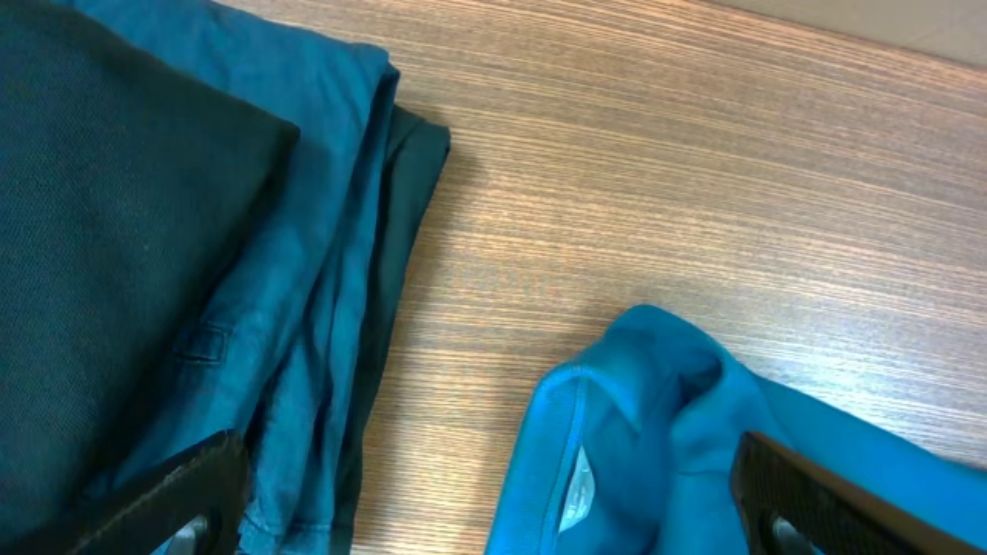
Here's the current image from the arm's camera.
the small label at (576, 492) depth:
26.0 cm
the small label at (576, 492) L-R distance from jaws:
4.3 cm right
